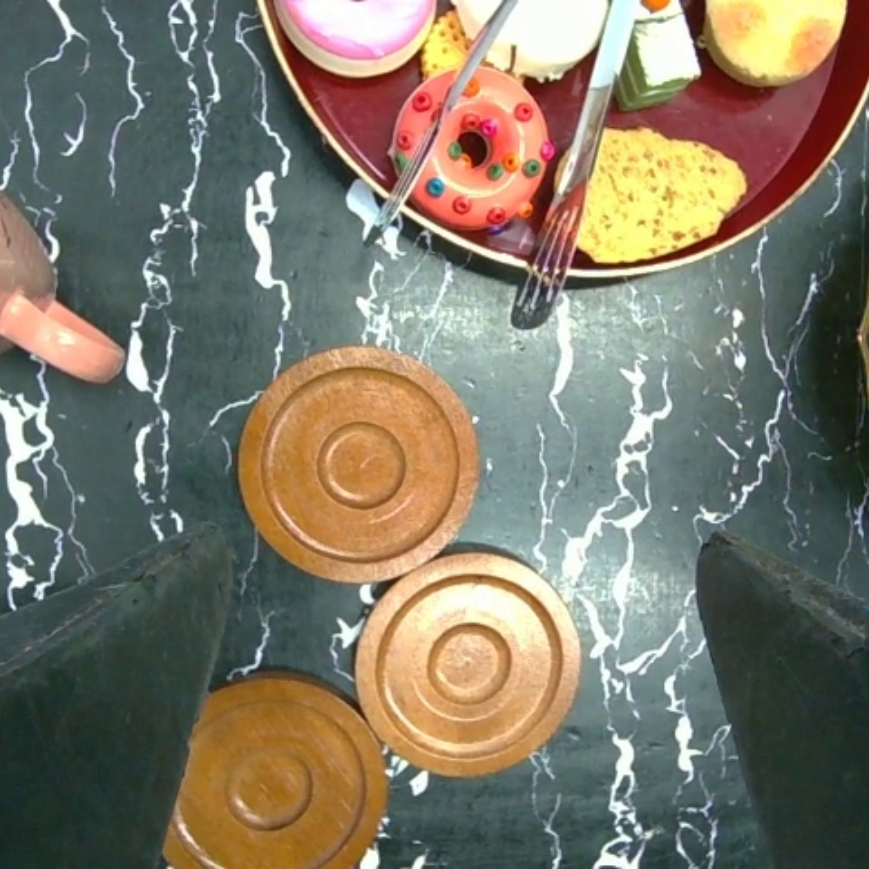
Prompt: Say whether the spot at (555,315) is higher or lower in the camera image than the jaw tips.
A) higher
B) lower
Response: A)

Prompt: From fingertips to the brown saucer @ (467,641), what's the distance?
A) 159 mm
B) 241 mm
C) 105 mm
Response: B)

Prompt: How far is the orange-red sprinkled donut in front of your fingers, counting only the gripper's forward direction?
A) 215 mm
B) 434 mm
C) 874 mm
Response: A)

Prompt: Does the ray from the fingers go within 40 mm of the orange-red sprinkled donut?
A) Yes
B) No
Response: B)

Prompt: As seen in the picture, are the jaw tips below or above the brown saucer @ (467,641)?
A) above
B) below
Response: A)

